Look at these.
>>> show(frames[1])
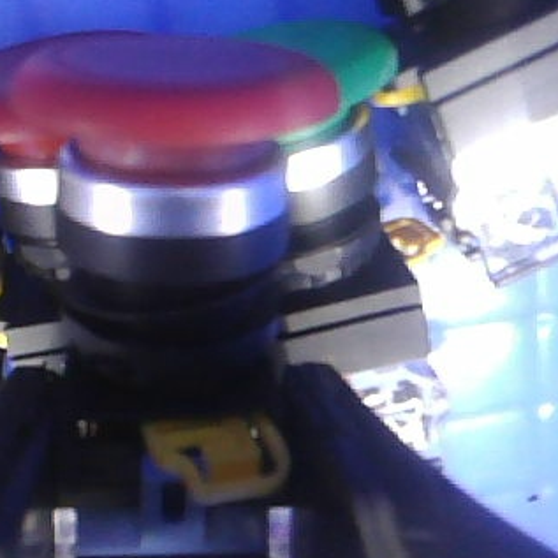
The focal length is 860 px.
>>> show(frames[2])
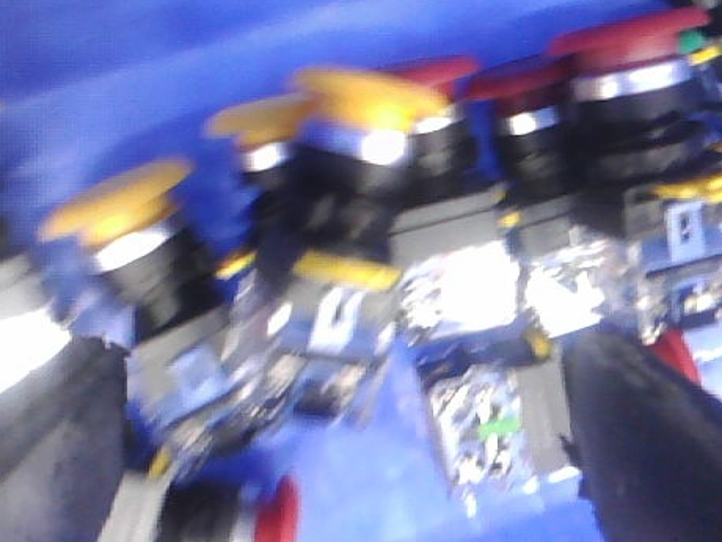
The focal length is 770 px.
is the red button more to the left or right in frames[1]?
Left
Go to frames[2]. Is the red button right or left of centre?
Right
